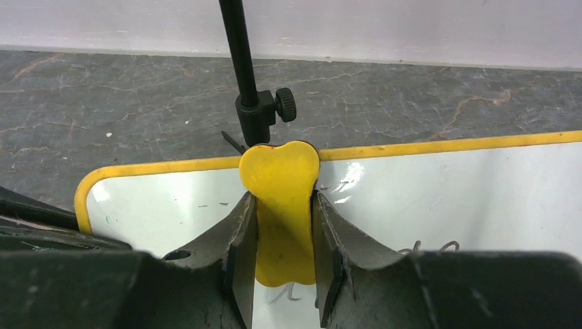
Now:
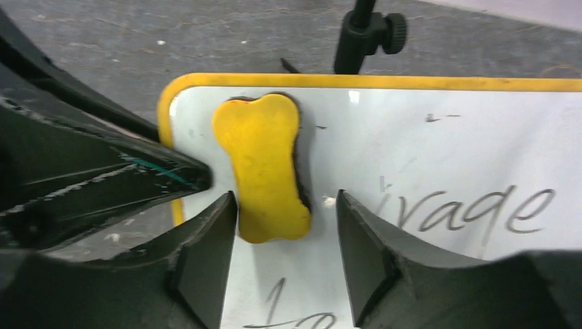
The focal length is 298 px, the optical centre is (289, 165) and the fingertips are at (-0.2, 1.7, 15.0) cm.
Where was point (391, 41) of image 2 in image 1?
[283, 112]
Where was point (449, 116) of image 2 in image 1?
[338, 183]
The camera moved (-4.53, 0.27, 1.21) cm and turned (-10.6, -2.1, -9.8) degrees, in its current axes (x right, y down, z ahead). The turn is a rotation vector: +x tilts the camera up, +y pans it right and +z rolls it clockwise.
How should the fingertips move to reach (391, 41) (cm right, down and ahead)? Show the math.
Match in image 1: (283, 112)
Lens distortion: small
With the camera's turn undone = (283, 112) rotated by (10.6, 2.1, 9.8) degrees = (308, 53)
Shift in x = 308 - 391 = -83 px
Pixels from centre = 308 - 289 = 19 px
Depth = (focal length · move right - pixels from centre · move ahead) / shift = (298 · (-4.53) - 19 · 1.21) / (-83) = (-1349.94 - 22.99) / (-83) = -1372.93 / (-83) = 16.5 cm
Right of the camera = (x - centre x) · depth / focal length = (391 - 289) · 16.5 / 298 = 5.6 cm
Down from the camera = (y - centre y) · depth / focal length = (41 - 165) · 16.5 / 298 = -6.9 cm
From the fingertips = (right, down, depth) - fingertips = (5.6, -6.9, 16.5) - (-0.2, 1.7, 15.0) = (5.8, -8.6, 1.5) cm
Between the fingers? no
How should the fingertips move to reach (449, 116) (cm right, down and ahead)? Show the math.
Match in image 1: (338, 183)
Lens distortion: small
With the camera's turn undone = (338, 183) rotated by (10.6, 2.1, 9.8) degrees = (350, 137)
Shift in x = 350 - 449 = -99 px
Pixels from centre = 350 - 289 = 61 px
Depth = (focal length · move right - pixels from centre · move ahead) / shift = (298 · (-4.53) - 61 · 1.21) / (-99) = (-1349.94 - 73.81) / (-99) = -1423.75 / (-99) = 14.4 cm
Right of the camera = (x - centre x) · depth / focal length = (449 - 289) · 14.4 / 298 = 7.7 cm
Down from the camera = (y - centre y) · depth / focal length = (116 - 165) · 14.4 / 298 = -2.4 cm
From the fingertips = (right, down, depth) - fingertips = (7.7, -2.4, 14.4) - (-0.2, 1.7, 15.0) = (7.9, -4.1, -0.6) cm
Between the fingers? no
